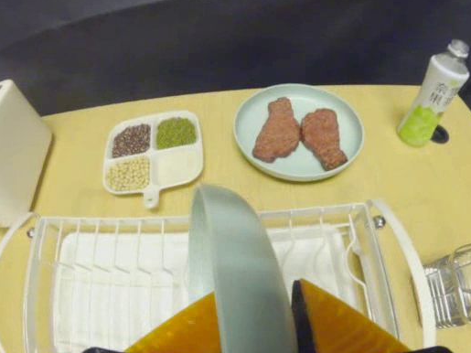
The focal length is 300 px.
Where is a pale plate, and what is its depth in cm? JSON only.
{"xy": [295, 168], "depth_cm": 43.3}
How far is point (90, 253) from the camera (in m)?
0.335
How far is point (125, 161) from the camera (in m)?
0.430
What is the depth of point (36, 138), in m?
0.378
